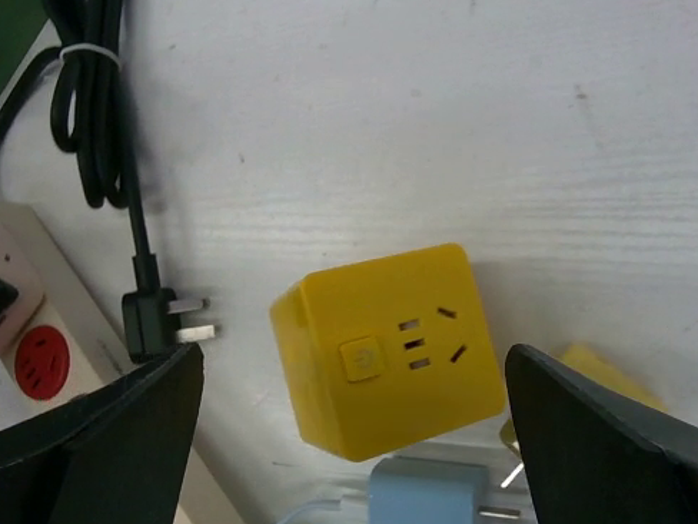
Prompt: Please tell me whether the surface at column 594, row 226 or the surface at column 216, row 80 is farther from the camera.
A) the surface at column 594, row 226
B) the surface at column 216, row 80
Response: B

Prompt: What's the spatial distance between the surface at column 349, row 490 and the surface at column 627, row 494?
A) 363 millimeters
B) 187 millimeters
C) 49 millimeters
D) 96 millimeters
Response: B

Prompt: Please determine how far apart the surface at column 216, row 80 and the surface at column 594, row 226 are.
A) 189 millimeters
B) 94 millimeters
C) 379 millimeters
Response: A

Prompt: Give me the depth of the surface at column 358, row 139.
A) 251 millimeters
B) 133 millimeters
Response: A

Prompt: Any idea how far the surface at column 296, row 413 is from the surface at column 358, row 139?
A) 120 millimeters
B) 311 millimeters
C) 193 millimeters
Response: A

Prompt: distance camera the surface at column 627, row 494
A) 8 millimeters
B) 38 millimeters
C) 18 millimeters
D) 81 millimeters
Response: D

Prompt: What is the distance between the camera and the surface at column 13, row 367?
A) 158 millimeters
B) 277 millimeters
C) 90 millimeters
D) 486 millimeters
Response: B

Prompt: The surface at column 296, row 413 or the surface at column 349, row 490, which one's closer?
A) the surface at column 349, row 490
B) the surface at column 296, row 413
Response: B

